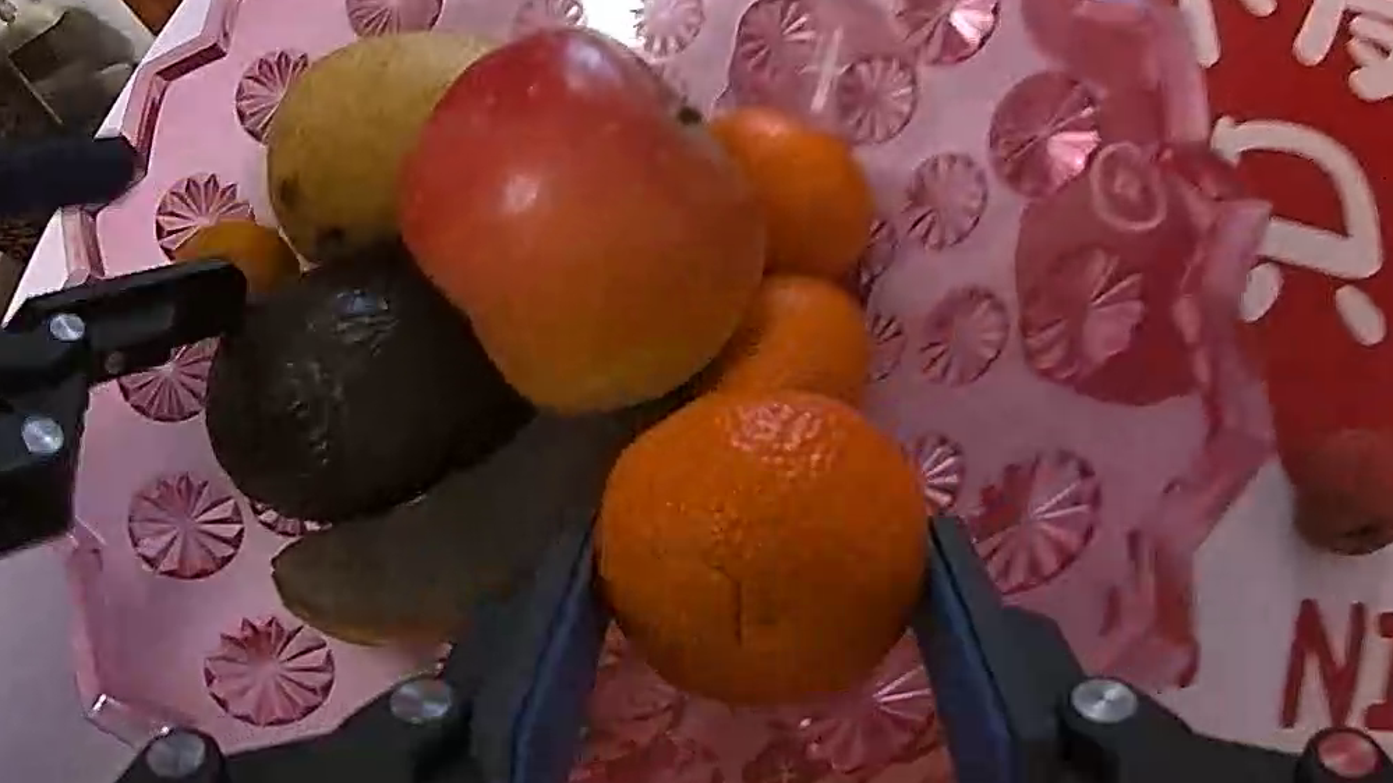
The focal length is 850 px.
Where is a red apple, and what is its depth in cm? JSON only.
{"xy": [582, 222], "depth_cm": 12.6}
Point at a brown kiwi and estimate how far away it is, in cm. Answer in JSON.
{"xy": [423, 553], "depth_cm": 15.6}
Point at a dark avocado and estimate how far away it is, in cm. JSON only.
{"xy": [332, 396], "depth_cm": 15.4}
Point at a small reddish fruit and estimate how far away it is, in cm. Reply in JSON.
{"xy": [1351, 489], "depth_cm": 15.6}
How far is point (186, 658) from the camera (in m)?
0.137
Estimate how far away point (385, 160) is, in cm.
16.3
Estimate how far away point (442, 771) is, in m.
0.071
